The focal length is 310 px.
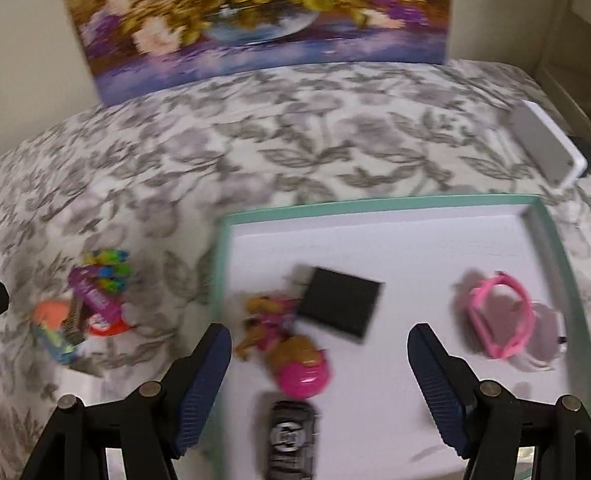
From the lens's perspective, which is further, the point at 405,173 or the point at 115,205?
the point at 115,205

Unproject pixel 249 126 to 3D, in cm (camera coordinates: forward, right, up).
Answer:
(32.7, -5.3, 12.8)

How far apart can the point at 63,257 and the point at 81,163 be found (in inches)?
6.48

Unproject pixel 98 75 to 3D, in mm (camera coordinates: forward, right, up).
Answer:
(386, -341, 280)

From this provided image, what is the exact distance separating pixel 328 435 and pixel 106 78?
1.889 ft

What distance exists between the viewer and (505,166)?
0.884ft

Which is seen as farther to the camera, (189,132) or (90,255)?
(189,132)

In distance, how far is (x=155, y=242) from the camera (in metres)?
0.273

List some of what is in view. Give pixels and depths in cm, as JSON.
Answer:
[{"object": "white power bank", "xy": [547, 146], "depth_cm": 24.4}, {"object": "pink watch", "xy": [500, 320], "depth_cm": 19.4}, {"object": "black toy car", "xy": [291, 447], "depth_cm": 15.2}, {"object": "teal-rimmed white tray", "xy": [562, 266], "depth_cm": 18.7}, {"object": "pink doll toy", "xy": [289, 345], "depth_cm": 17.6}, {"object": "black adapter", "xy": [341, 305], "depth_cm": 19.2}]

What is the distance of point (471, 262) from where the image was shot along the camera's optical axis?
22.1 cm

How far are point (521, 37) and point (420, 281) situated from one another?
1.760ft

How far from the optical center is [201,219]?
278mm

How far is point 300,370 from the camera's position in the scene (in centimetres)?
16.7

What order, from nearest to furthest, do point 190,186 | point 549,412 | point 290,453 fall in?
point 549,412, point 290,453, point 190,186

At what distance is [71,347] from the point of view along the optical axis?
0.222 m

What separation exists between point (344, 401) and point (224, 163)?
0.820 ft

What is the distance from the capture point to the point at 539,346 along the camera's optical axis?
0.573ft

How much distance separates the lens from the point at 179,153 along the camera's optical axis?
0.320 meters
